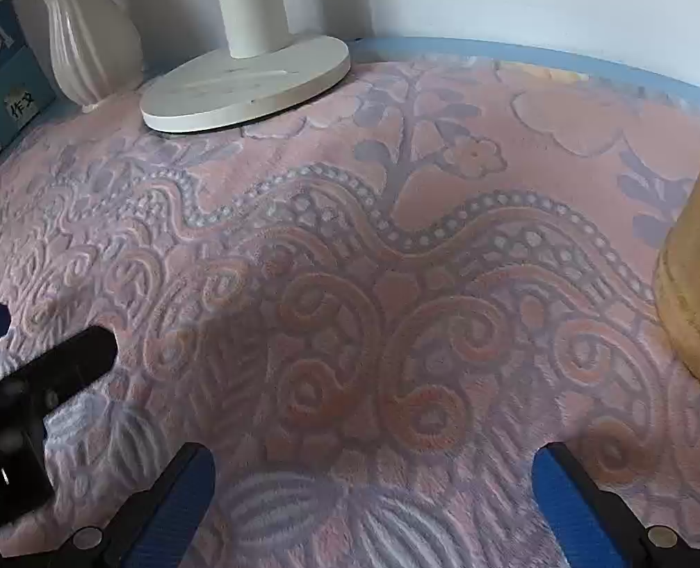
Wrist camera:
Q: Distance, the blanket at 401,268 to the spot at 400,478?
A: approx. 7.8 cm
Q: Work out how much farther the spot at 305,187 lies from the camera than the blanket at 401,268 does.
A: approx. 3.5 cm
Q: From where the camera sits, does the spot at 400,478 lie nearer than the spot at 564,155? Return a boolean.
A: true
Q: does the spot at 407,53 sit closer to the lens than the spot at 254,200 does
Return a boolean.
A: false
